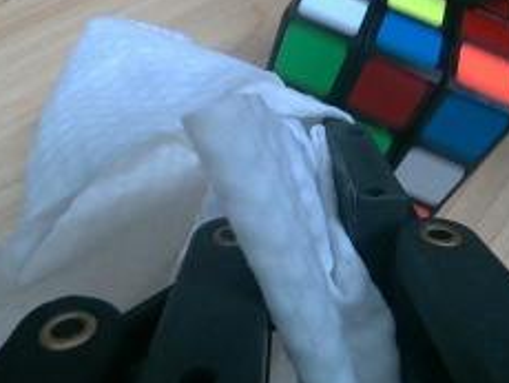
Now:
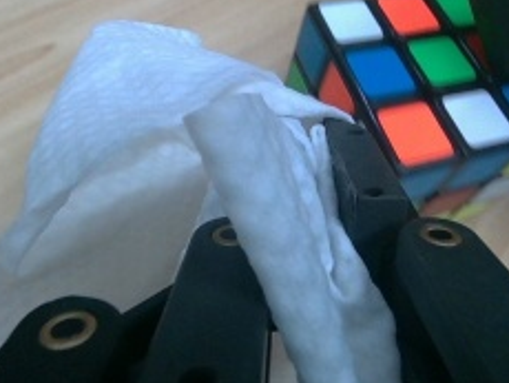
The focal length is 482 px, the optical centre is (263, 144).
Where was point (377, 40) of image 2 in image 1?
moved
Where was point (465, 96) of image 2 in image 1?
moved
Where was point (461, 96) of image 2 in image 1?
moved
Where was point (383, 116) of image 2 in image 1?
moved
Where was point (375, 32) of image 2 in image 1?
moved
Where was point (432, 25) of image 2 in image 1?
moved
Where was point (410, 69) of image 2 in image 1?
moved
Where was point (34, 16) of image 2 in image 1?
out of view
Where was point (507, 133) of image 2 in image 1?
moved
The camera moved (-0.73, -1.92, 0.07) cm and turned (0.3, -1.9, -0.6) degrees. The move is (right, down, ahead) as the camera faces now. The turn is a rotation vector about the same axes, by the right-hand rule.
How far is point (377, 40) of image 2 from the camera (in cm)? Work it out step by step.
Same point in image 1: it moved, so can't triangulate
Depth by eye ≈ 12.6 cm
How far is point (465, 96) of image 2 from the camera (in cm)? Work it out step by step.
Same point in image 1: it moved, so can't triangulate
Depth by eye ≈ 12.0 cm
